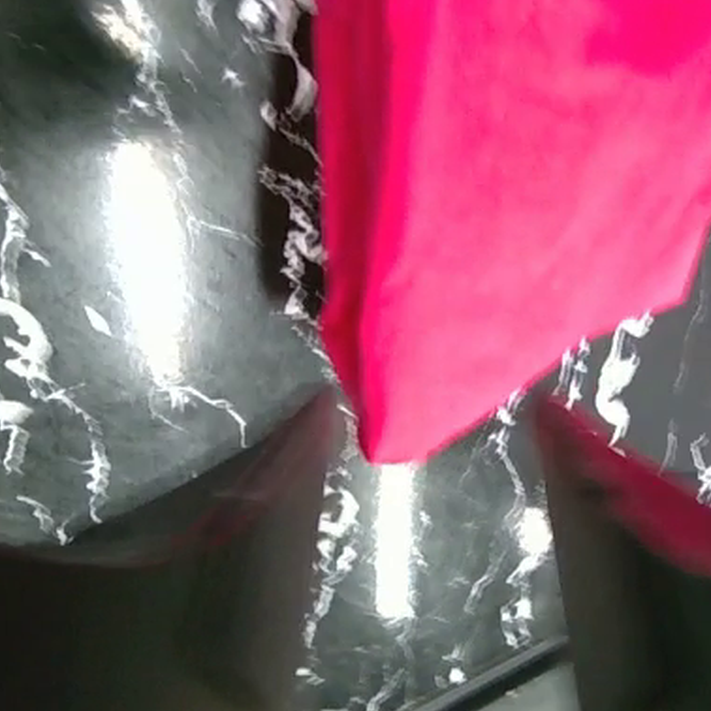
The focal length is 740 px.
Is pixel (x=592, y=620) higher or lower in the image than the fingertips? lower
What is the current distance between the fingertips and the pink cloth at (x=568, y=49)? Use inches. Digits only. 4.6
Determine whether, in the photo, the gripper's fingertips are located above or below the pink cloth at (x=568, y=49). below
